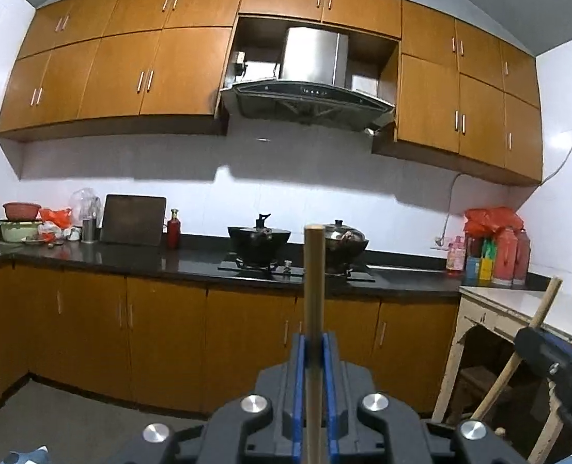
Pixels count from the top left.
What's the depth to the surface at x=186, y=240?
[A] 1.8m
[B] 3.8m

[A]

Is the surface at x=390, y=428 further away from the camera than the surface at x=254, y=128?
[A] Yes
[B] No

[B]

I want to know how far the surface at x=254, y=128 is from the surface at x=531, y=145.
[A] 1.0m
[B] 1.8m

[B]

distance camera the surface at x=174, y=318
[A] 2.8m
[B] 1.3m
[C] 0.9m
[D] 1.9m

[B]

Which has the larger depth value, the surface at x=197, y=29 or the surface at x=313, y=209?
[A] the surface at x=197, y=29
[B] the surface at x=313, y=209

[B]

Estimate depth: the surface at x=531, y=145.
[A] 1.6m
[B] 2.9m

[A]

